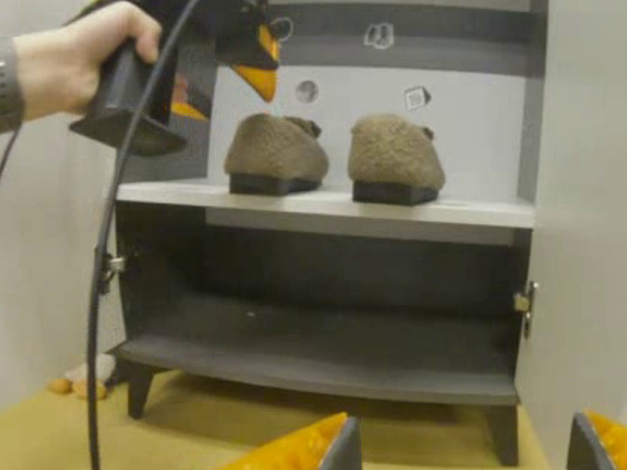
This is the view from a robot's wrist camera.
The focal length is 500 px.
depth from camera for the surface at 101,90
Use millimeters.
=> approx. 259 millimeters
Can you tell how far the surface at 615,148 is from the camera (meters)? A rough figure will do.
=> approx. 0.22 meters
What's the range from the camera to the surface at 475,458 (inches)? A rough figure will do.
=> approx. 18 inches
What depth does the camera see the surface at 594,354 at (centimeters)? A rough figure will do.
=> approx. 23 centimeters
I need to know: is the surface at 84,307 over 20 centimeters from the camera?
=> yes
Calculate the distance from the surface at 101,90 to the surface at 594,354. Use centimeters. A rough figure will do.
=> approx. 33 centimeters
